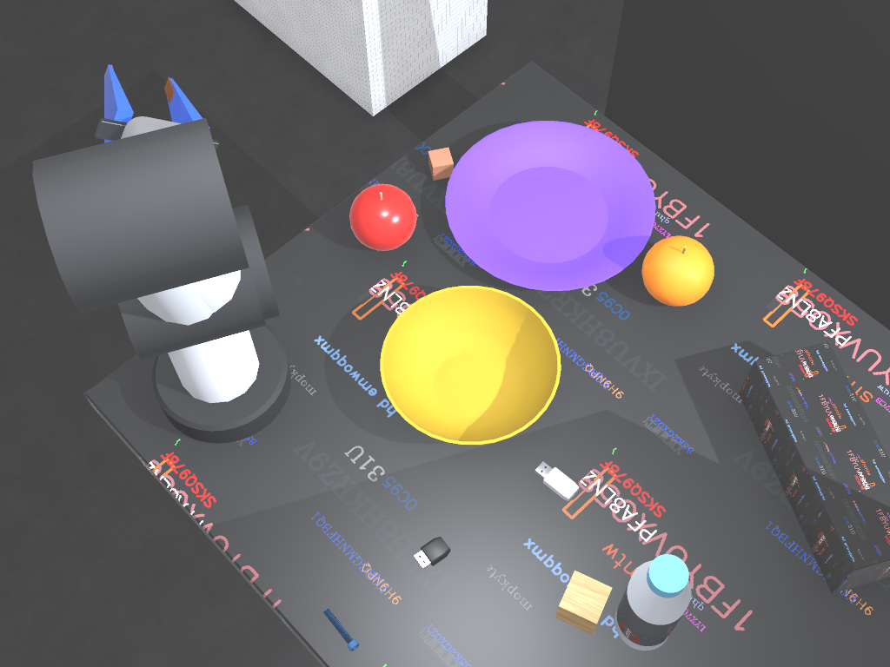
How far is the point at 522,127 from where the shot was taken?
1.21 metres

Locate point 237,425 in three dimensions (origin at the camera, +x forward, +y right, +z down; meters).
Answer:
(1.030, -0.188, 0.083)

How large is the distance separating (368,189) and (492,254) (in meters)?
0.14

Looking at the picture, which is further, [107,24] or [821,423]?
[107,24]

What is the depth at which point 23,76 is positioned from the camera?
217.9cm

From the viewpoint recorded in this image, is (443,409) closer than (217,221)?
No

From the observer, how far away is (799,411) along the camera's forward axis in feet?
3.27

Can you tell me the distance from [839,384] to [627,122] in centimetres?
63.2

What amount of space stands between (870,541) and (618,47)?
0.75 metres

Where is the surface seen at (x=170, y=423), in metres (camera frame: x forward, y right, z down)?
(1.067, -0.258, 0.085)

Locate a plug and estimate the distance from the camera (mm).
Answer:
(557, 481), 1026 mm

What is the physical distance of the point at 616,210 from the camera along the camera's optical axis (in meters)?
1.18

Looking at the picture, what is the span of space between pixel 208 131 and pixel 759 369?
22.31 inches

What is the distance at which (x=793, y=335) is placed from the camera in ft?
3.64

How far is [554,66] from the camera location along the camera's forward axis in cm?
218.2

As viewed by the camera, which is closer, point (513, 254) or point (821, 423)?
point (821, 423)

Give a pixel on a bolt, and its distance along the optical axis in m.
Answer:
[342,630], 0.962 m

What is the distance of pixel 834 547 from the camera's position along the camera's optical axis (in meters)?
0.95

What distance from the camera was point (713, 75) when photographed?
4.414 ft
